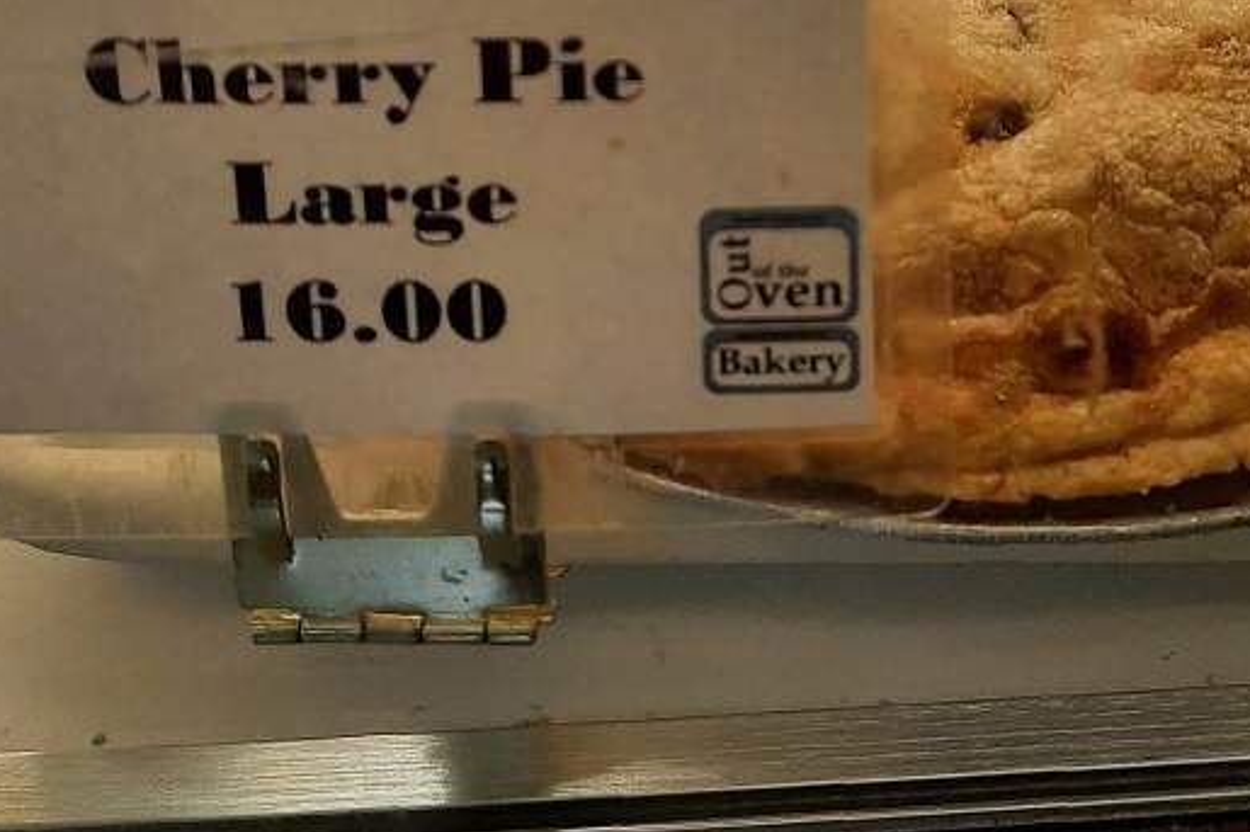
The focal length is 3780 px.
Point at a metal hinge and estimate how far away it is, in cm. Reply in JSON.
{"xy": [384, 556], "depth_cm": 51.0}
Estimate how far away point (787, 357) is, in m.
0.459
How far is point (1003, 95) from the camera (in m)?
0.605
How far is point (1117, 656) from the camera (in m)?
0.551
